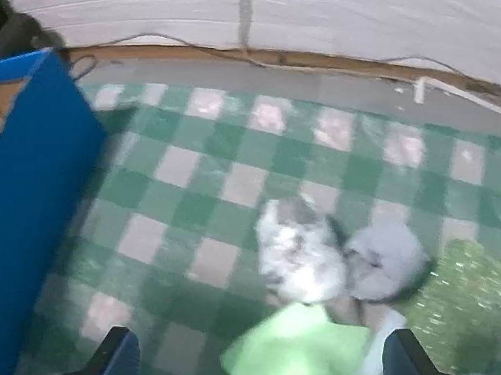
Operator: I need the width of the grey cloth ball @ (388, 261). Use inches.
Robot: approx. 2.1 in
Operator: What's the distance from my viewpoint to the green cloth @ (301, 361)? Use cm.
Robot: approx. 23.8 cm
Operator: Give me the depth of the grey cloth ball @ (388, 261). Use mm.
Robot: approx. 241 mm
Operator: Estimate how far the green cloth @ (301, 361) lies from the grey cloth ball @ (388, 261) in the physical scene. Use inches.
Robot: approx. 3.2 in
